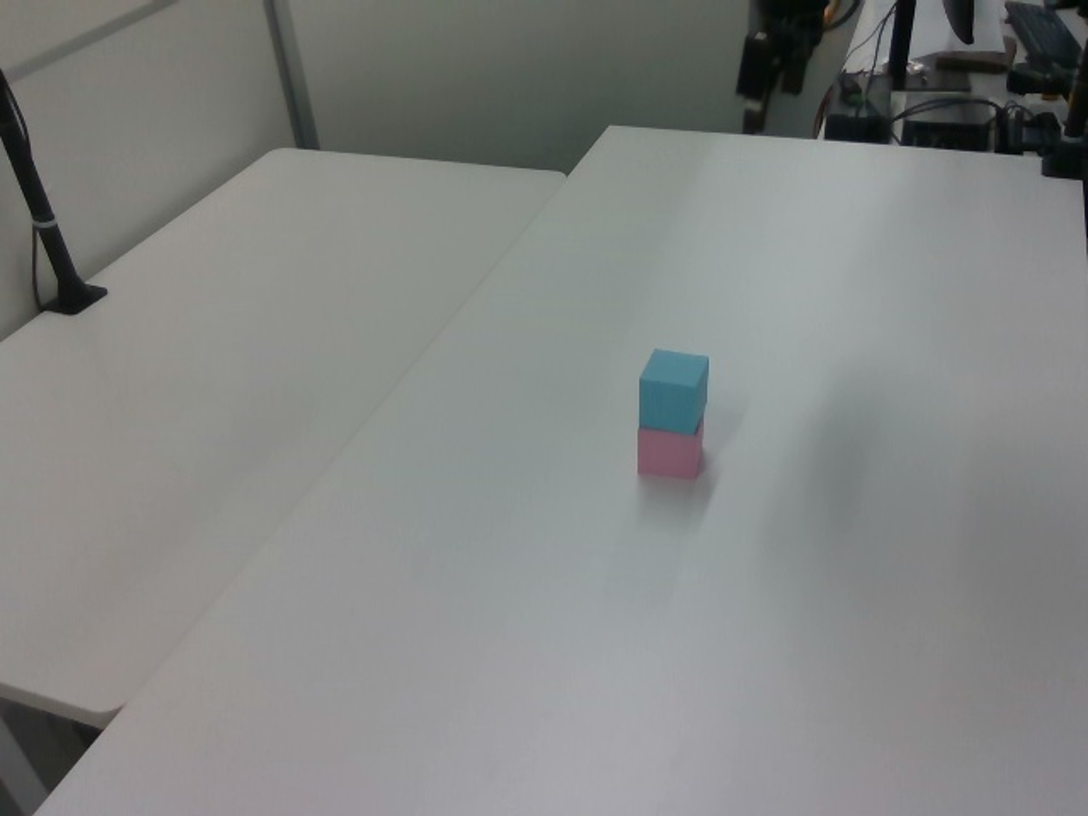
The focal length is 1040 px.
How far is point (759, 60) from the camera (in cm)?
98.4
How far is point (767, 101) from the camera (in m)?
1.024
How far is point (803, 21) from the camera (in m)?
1.018
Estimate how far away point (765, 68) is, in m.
0.981
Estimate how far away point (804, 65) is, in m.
1.080
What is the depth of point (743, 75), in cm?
99.6
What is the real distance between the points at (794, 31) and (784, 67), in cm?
3.4
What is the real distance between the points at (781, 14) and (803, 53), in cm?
10.8
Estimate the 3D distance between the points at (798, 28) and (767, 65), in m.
0.069
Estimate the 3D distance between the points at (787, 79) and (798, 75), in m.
0.012
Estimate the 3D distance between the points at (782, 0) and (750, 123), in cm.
12.1
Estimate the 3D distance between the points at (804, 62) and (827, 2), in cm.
10.3
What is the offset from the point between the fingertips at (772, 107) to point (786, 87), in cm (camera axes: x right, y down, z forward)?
2.0, -2.9, 2.6
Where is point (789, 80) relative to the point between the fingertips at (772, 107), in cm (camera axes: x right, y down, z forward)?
2.2, -3.4, 1.9
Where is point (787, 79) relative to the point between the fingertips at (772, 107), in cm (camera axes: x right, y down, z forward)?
2.0, -3.6, 1.9
